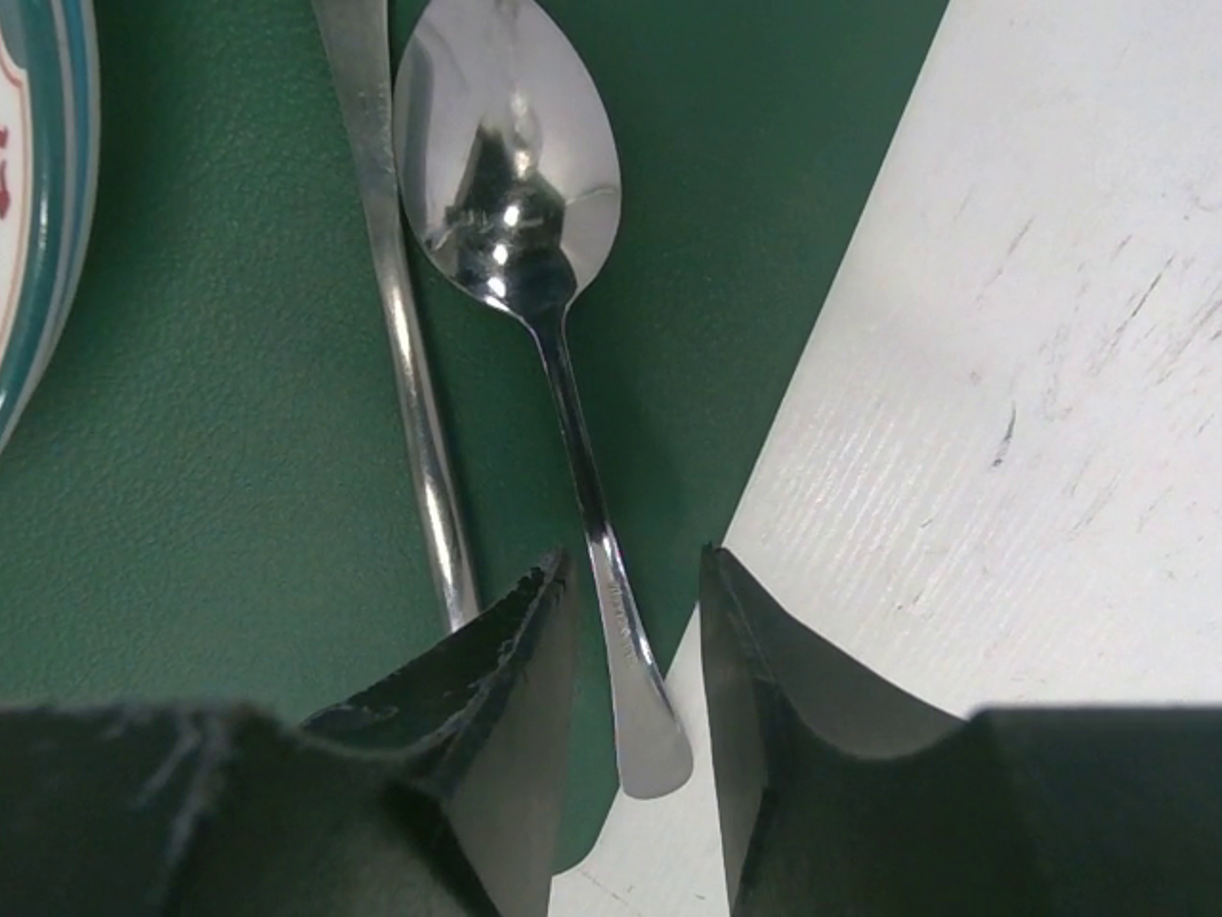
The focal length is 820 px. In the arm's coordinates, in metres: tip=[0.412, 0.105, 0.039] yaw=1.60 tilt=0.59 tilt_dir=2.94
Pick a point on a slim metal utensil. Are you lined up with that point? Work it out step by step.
Slim metal utensil: at (359, 65)
Where the gripper would land: (614, 516)
Offset right in the image ≈ -0.041 m
Offset up in the image ≈ 0.083 m
Image right, in the arm's axes = (cos(yaw), sin(yaw)) = (cos(1.60), sin(1.60)) = (-0.029, 1.000)
Image up, in the arm's axes = (-sin(yaw), cos(yaw)) = (-1.000, -0.029)
Move = offset right × image right + offset up × image up = -0.041 × (-0.029, 1.000) + 0.083 × (-1.000, -0.029) = (-0.082, -0.043) m
Goal = tip + move = (0.412, 0.105) + (-0.082, -0.043) = (0.330, 0.062) m
Length of the move = √((-0.082)² + (-0.043)²) = 0.093 m
Lined up (within 0.02 m)? 0.093 ≥ 0.02, so no
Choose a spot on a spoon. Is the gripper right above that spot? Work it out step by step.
Spoon: at (505, 142)
Where the gripper would land: (614, 516)
Offset right in the image ≈ -0.018 m
Offset up in the image ≈ 0.072 m
Image right, in the arm's axes = (cos(yaw), sin(yaw)) = (cos(1.60), sin(1.60)) = (-0.029, 1.000)
Image up, in the arm's axes = (-sin(yaw), cos(yaw)) = (-1.000, -0.029)
Move = offset right × image right + offset up × image up = -0.018 × (-0.029, 1.000) + 0.072 × (-1.000, -0.029) = (-0.071, -0.020) m
Goal = tip + move = (0.412, 0.105) + (-0.071, -0.020) = (0.341, 0.085) m
Length of the move = √((-0.071)² + (-0.020)²) = 0.074 m
Lined up (within 0.02 m)? 0.074 ≥ 0.02, so no
